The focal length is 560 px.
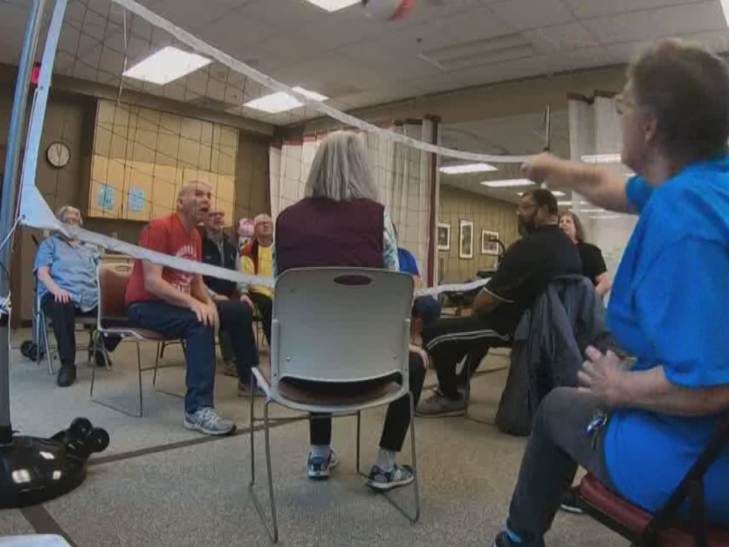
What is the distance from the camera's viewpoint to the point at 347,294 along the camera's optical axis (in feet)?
5.16

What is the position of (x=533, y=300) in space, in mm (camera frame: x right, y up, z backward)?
(770, -123, -2484)

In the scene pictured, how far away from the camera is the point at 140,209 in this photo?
23.0 ft

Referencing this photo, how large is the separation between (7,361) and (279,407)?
4.45 ft

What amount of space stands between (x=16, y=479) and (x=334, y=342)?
1.03 meters

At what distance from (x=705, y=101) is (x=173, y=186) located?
5857 millimetres

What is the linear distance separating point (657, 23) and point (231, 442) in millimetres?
4274

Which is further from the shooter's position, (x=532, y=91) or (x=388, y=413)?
(x=532, y=91)

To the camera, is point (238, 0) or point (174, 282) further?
point (238, 0)

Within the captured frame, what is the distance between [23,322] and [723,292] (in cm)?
739

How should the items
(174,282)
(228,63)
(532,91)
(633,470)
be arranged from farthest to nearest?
(532,91) → (174,282) → (228,63) → (633,470)

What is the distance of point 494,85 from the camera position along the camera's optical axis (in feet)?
19.6

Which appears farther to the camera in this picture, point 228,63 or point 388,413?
point 228,63

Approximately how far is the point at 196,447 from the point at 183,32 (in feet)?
5.23

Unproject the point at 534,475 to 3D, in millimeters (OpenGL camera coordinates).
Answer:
(329, -392, -1054)

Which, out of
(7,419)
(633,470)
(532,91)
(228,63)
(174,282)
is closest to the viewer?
(633,470)

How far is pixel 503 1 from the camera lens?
4154 millimetres

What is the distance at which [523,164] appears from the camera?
1.35 meters

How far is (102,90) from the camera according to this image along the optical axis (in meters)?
6.95

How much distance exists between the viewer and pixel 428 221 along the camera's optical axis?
6.35 meters

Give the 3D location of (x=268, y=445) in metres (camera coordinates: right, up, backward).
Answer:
(-0.26, -0.47, -1.58)

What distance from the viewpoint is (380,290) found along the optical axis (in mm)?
1597

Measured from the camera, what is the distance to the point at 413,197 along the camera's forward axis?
633 centimetres
